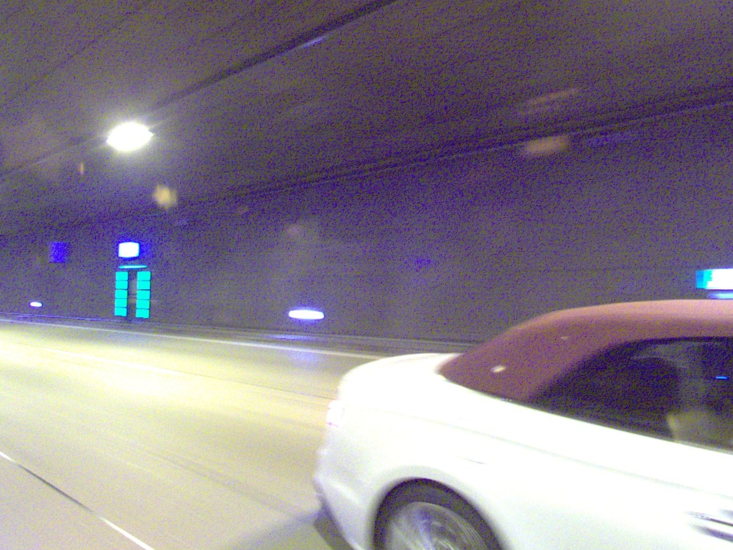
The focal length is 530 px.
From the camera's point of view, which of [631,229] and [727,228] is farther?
[631,229]

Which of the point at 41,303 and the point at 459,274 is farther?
the point at 41,303

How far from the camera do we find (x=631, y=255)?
944 cm

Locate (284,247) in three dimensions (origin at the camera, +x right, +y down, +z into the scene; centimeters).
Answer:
(-241, -78, 1537)

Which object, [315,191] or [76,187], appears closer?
[315,191]

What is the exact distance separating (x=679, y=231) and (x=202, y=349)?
11079 millimetres

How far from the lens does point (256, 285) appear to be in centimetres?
1605

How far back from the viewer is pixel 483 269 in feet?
37.1

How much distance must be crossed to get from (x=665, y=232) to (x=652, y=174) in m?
1.03

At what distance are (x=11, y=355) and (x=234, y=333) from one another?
5.92 m

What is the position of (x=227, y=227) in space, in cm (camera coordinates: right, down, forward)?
(-455, -150, 1722)

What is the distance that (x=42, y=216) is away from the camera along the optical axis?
22.7 metres

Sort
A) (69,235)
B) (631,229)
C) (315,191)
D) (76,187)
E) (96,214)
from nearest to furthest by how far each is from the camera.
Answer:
(631,229) → (315,191) → (76,187) → (96,214) → (69,235)

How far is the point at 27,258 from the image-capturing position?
1107 inches

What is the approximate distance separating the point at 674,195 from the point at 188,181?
41.4ft

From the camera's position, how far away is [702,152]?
887cm

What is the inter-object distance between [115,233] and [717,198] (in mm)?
21032

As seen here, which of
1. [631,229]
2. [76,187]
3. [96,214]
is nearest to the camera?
[631,229]

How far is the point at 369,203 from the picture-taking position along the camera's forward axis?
13400 mm

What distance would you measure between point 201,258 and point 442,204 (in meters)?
9.49

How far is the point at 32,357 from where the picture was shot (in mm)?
12552

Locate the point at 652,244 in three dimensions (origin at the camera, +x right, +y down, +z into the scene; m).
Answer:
(4.92, -0.51, 9.25)

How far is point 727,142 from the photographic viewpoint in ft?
28.4
